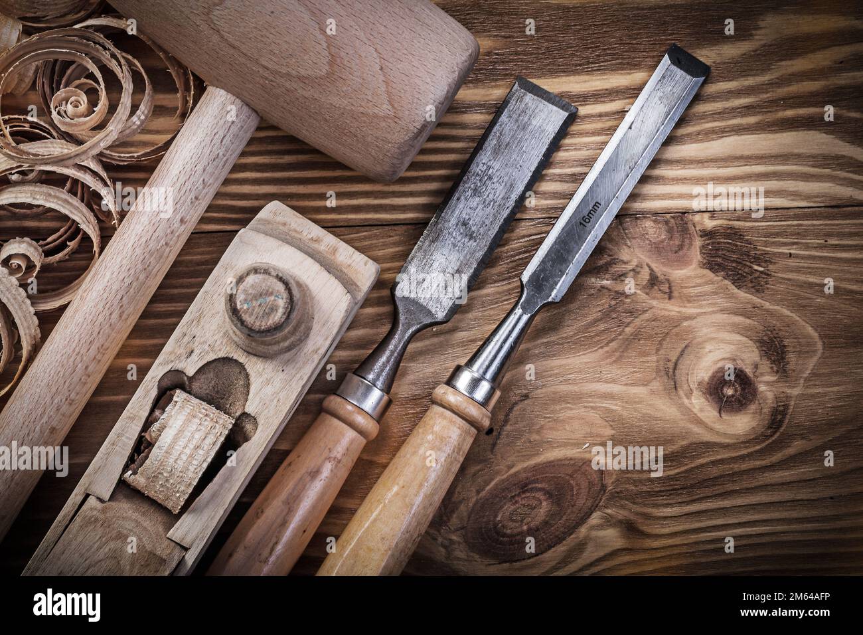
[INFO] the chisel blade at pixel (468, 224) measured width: 25 millimeters.
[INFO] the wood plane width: 48 millimeters.
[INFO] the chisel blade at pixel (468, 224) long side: 136 millimeters.
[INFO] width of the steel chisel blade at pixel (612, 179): 16 millimeters.
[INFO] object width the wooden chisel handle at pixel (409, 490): 22 millimeters.
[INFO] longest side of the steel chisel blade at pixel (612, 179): 112 millimeters.
